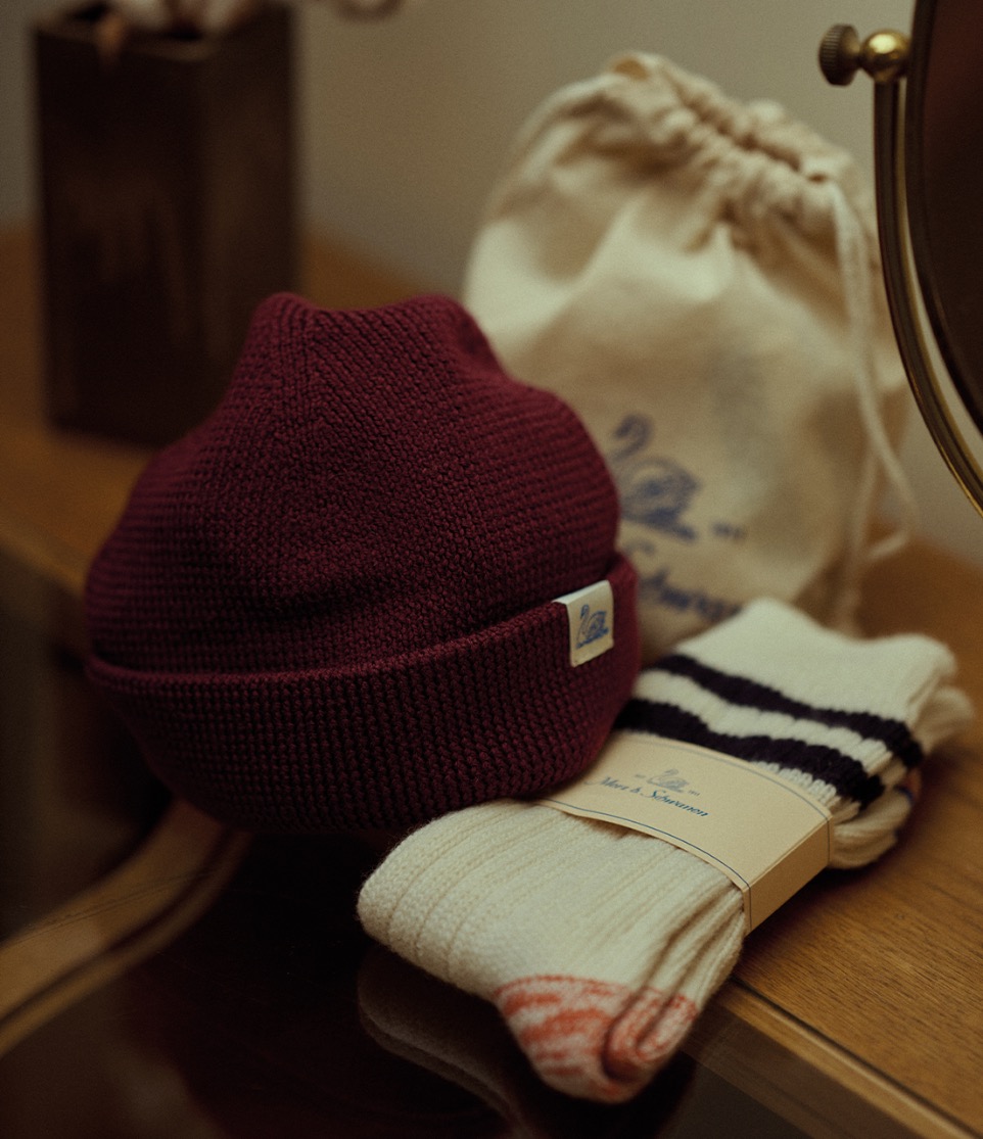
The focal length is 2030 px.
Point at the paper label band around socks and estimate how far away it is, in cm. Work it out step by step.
Pixel: (707, 813)
Opposite edges: (594, 765), (828, 863)
Apparent span = √((828 − 594)² + (863 − 765)²) = 254 px
Physical span ≈ 9.6 cm
Distance = focal length × physical span ÷ apparent span = 2030 × 9.6 ÷ 254 = 76.7 cm
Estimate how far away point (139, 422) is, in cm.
109.1
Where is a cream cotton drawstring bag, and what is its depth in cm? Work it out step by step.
Pixel: (705, 336)
Opposite edges: (601, 77), (828, 623)
Apparent span = √((828 − 601)² + (623 − 77)²) = 591 px
Physical span ≈ 26.9 cm
Distance = focal length × physical span ÷ apparent span = 2030 × 26.9 ÷ 591 = 92.4 cm
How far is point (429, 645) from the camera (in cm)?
74.6
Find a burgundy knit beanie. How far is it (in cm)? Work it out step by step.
Pixel: (368, 582)
Opposite edges: (145, 746), (577, 423)
Apparent span = √((577 − 145)² + (746 − 423)²) = 539 px
Physical span ≈ 20.1 cm
Distance = focal length × physical span ÷ apparent span = 2030 × 20.1 ÷ 539 = 75.7 cm
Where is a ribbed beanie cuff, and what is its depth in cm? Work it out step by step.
Pixel: (385, 724)
Opposite edges: (148, 756), (626, 689)
Apparent span = √((626 − 148)² + (756 − 689)²) = 483 px
Physical span ≈ 17.8 cm
Distance = focal length × physical span ÷ apparent span = 2030 × 17.8 ÷ 483 = 74.8 cm
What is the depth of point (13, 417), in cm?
112.7
